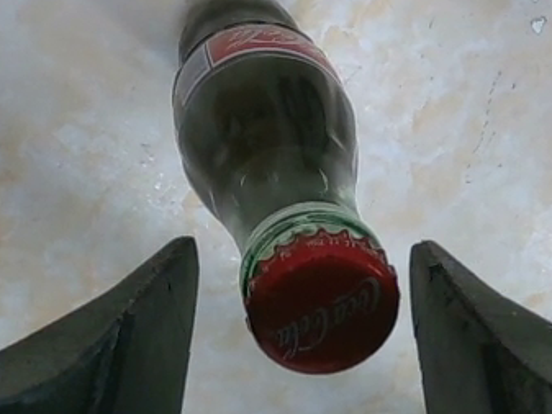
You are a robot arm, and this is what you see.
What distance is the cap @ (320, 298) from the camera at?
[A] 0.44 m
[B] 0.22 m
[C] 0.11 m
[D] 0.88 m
[C] 0.11 m
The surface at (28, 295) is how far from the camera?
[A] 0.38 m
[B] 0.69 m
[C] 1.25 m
[A] 0.38 m
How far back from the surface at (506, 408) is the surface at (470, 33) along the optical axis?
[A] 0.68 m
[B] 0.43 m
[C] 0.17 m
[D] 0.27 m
[D] 0.27 m
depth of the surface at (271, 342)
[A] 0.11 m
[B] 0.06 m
[A] 0.11 m
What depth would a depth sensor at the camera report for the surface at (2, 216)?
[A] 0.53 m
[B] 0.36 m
[B] 0.36 m
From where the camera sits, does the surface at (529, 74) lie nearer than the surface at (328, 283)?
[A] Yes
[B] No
[B] No
